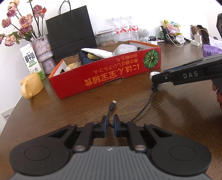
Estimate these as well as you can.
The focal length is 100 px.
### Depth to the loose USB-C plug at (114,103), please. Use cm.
Approx. 20 cm.

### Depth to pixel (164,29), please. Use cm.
Approx. 64 cm.

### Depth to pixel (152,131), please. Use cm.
Approx. 8 cm.

